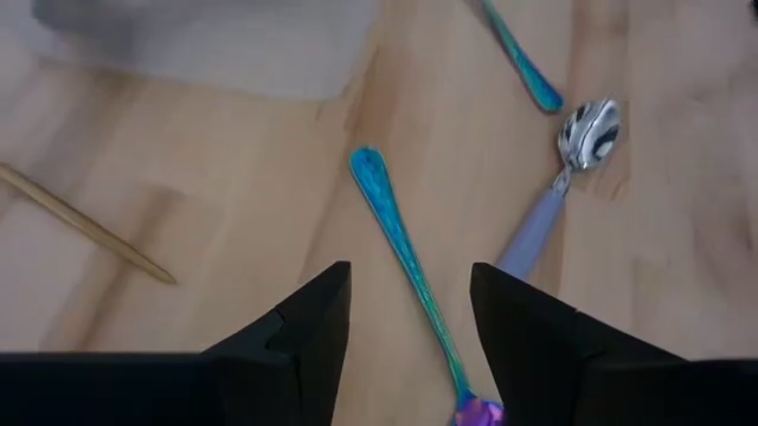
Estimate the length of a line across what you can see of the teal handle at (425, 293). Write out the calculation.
Actual span ≈ 14.0 cm
Edges: (360, 149), (472, 396)
Span in pixels = √((472 − 360)² + (396 − 149)²) = 271 px
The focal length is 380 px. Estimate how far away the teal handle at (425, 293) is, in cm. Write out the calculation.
Depth = focal length × actual span ÷ span in pixels = 380 × 14.0 ÷ 271 = 19.6 cm
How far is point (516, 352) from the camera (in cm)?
7.8
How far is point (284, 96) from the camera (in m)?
0.22
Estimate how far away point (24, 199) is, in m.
0.17
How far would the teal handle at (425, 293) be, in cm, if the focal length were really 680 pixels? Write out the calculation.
Depth = focal length × actual span ÷ span in pixels = 680 × 14.0 ÷ 271 = 35.1 cm
